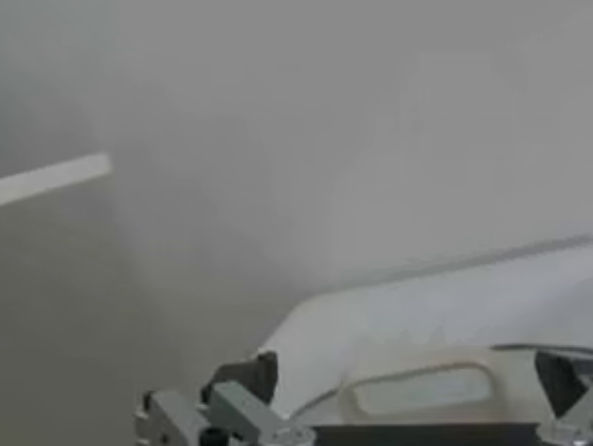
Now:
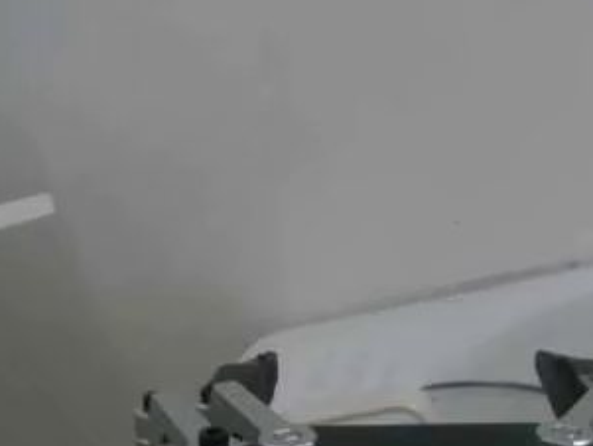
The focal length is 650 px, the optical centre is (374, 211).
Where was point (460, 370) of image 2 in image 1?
[509, 333]
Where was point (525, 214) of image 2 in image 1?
[569, 182]
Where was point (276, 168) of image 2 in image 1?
[320, 134]
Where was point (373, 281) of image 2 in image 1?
[414, 247]
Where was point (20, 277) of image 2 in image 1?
[65, 239]
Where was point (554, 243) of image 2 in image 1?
out of view
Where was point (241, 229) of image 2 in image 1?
[283, 195]
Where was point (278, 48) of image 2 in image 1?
[324, 13]
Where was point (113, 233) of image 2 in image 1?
[156, 197]
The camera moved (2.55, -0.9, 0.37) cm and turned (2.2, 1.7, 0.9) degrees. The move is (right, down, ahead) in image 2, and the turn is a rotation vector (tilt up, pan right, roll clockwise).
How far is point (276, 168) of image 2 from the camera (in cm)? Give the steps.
Match in image 1: (320, 134)
Lens distortion: small
Corrected for the turn = (320, 134) rotated by (-2.2, -1.7, -0.9) degrees = (300, 160)
Disparity in x = 300 - 276 = 24 px
Pixels from centre = 300 - 374 = -74 px
Depth = (focal length × move right - pixels from centre × move ahead) / disparity = (650 × 2.55 - (-74) × 0.37) / 24 = (1657.5 - (-27.38)) / 24 = 1684.88 / 24 = 70.2 cm
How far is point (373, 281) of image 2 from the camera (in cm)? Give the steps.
Match in image 1: (414, 247)
Lens distortion: small
Corrected for the turn = (414, 247) rotated by (-2.2, -1.7, -0.9) degrees = (396, 272)
Disparity in x = 396 - 373 = 23 px
Pixels from centre = 396 - 374 = 22 px
Depth = (focal length × move right - pixels from centre × move ahead) / disparity = (650 × 2.55 - 22 × 0.37) / 23 = (1657.5 - 8.14) / 23 = 1649.36 / 23 = 71.7 cm
